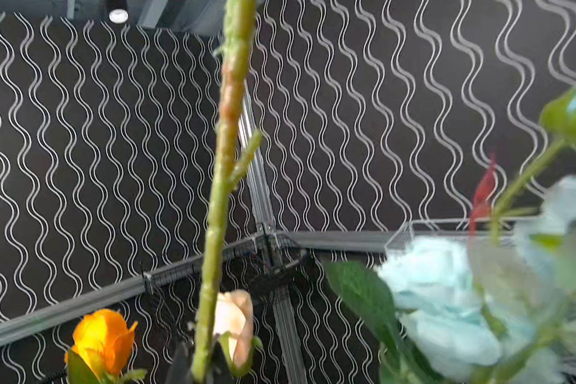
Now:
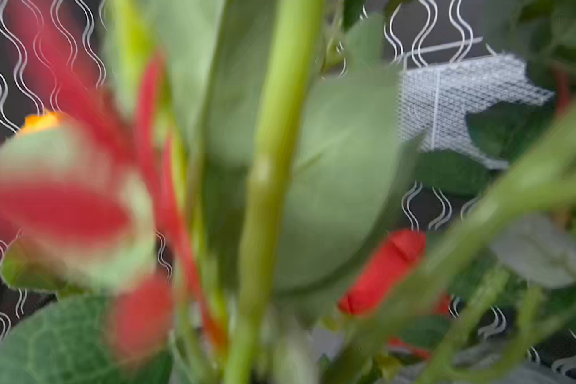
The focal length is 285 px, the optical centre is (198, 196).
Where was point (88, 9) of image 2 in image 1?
[141, 180]
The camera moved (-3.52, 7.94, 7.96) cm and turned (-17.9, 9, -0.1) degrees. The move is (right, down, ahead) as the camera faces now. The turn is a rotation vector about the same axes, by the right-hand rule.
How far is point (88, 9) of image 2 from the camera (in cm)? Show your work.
Match in image 1: (141, 180)
Lens distortion: small, but non-square pixels can throw off triangulation
Depth by eye: about 49.9 cm
